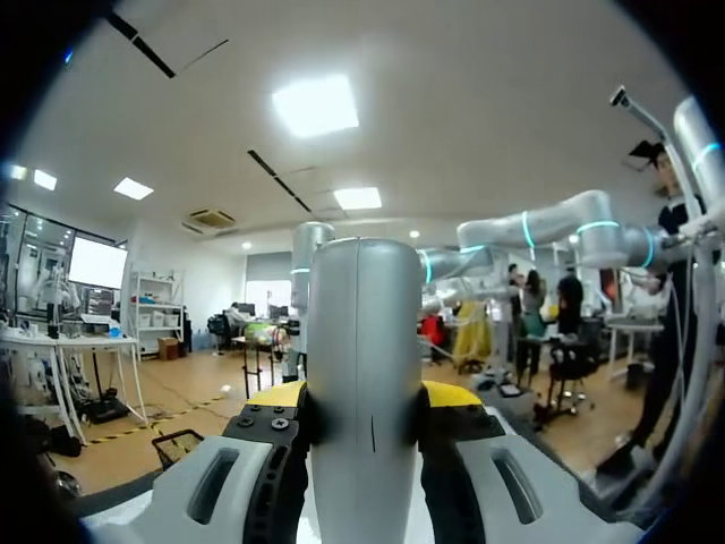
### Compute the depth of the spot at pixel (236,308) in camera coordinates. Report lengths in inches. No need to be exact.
203 inches

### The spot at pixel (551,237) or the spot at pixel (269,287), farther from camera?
the spot at pixel (269,287)

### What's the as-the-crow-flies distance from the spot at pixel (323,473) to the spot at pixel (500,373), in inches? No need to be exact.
94 inches

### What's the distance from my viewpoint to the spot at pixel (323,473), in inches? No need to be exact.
3 inches

